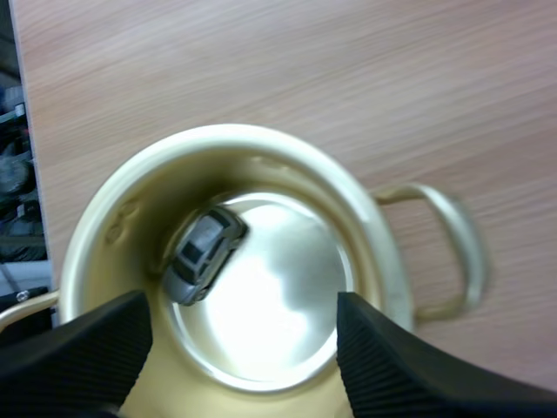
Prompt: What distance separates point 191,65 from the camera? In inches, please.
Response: About 9.4in

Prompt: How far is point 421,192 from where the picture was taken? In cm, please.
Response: About 19.7cm

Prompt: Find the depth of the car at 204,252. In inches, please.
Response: About 8.0in

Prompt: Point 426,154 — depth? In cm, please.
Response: About 19.9cm

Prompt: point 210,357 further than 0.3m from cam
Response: No

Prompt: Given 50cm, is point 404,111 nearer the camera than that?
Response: Yes

